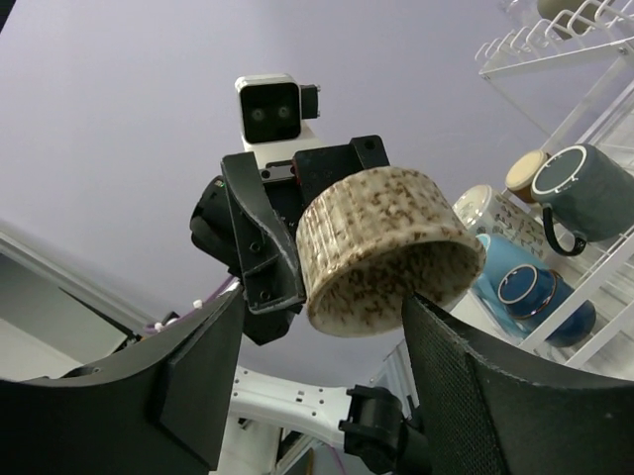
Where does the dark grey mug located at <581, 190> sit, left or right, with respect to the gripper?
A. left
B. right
B

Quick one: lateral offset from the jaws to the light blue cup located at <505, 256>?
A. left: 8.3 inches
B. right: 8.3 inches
B

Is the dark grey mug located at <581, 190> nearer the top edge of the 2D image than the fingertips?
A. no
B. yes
B

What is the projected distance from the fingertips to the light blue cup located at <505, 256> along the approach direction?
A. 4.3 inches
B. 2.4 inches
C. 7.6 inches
C

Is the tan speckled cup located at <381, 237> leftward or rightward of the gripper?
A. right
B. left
A

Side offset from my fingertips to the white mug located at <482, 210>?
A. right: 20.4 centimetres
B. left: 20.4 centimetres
A

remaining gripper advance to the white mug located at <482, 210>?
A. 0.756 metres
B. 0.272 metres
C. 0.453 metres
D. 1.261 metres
B

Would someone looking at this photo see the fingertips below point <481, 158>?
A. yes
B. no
A

